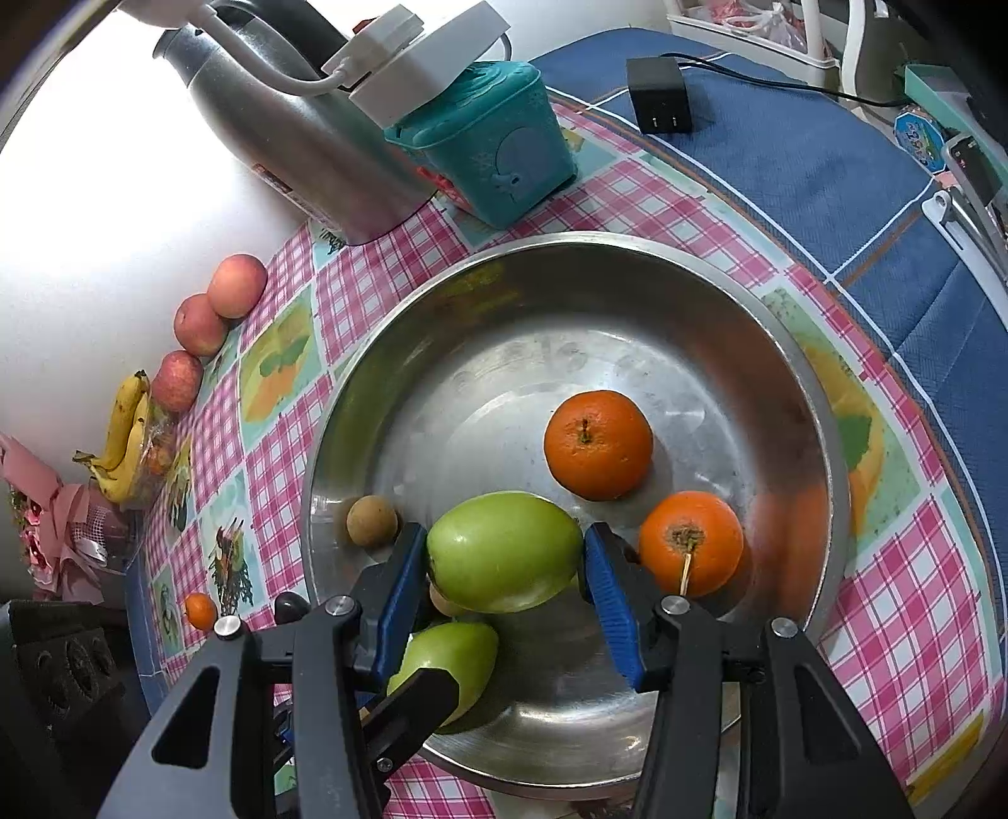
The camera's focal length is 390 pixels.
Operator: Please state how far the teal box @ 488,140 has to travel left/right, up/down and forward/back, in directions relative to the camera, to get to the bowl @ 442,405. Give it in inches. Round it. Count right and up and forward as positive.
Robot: -1, -5, 2
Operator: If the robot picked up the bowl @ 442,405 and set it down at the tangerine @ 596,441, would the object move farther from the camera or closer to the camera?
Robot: closer
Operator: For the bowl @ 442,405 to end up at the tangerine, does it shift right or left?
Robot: right
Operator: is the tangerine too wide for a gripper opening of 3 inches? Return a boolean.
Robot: False
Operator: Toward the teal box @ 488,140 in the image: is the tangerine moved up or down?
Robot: up
